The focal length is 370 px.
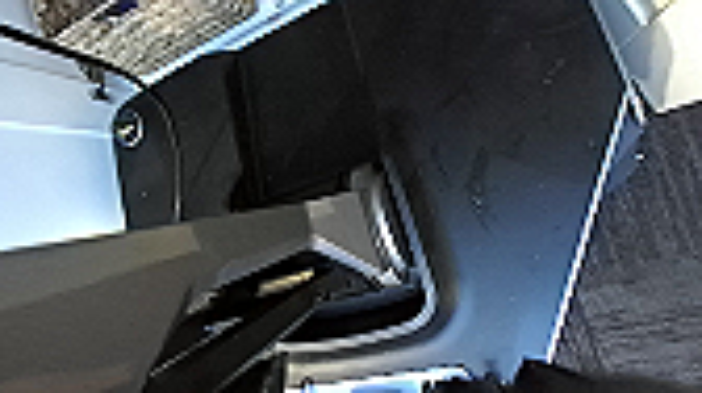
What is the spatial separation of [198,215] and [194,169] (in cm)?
6.5

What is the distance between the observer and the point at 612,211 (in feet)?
1.89

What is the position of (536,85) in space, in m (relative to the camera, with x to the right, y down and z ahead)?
(0.192, -0.112, 0.356)

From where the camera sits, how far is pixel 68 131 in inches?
24.53

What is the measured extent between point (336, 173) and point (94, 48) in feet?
1.66

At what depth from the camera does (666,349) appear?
0.57 meters

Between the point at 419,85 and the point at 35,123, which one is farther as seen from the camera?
the point at 35,123

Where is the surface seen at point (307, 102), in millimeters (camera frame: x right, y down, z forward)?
(-45, -130, 487)

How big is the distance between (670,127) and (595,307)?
301mm

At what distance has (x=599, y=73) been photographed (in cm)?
33.7

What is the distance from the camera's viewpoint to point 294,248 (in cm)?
23.3

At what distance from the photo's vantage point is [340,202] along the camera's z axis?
0.29 m

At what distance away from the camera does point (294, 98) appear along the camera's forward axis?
496 millimetres

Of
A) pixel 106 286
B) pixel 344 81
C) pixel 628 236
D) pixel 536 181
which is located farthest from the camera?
pixel 628 236

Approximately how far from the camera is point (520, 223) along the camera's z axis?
1.166 ft

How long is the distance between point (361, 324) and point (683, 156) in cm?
54.8

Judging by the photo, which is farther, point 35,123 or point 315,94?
point 35,123

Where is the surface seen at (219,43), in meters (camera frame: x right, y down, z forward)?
(-0.242, -0.310, 0.721)

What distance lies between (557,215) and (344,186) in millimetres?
204

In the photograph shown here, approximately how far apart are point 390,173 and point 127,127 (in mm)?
424

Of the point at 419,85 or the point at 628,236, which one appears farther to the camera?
the point at 628,236

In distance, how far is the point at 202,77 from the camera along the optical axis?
1.693ft

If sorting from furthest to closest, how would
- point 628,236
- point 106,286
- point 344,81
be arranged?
point 628,236 > point 344,81 > point 106,286
